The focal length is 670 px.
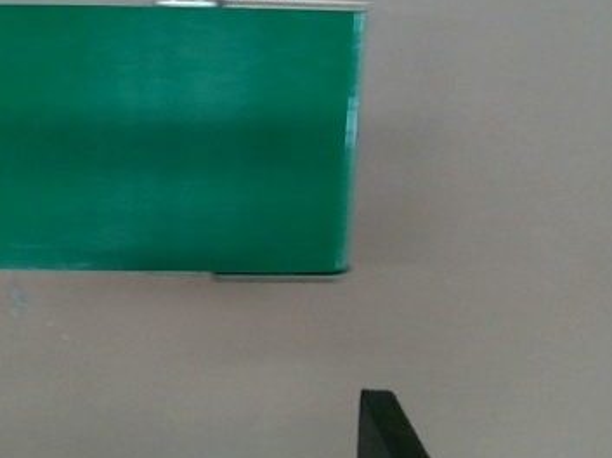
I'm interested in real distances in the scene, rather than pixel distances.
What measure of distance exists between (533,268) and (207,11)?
0.970 ft

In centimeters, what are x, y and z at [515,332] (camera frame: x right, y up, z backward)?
(14.7, -7.2, -51.3)

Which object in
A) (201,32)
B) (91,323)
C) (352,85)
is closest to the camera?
(201,32)

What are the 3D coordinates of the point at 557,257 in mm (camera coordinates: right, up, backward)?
(172, -18, -497)

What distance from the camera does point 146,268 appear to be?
37.8cm

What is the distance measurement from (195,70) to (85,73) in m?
0.058

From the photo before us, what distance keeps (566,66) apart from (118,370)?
36.6 centimetres

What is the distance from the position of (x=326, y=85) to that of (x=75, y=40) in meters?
0.137

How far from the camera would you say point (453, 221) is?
0.476 metres

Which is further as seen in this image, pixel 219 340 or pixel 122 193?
pixel 219 340

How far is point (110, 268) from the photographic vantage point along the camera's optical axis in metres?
0.375

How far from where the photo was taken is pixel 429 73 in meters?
0.438

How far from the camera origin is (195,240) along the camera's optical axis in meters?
0.379

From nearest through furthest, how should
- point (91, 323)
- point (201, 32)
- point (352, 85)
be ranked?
point (201, 32) → point (352, 85) → point (91, 323)

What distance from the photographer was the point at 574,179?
47.9 centimetres

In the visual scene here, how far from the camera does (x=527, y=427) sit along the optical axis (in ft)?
1.783

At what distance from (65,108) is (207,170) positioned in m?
0.085

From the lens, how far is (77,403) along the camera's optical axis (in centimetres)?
48.1

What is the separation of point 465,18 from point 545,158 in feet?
0.364

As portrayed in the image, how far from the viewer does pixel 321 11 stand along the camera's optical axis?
1.148 ft

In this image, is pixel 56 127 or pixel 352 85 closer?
pixel 56 127

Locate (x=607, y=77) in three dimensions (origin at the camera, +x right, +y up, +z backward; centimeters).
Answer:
(19.4, 10.0, -45.7)

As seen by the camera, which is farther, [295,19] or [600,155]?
[600,155]
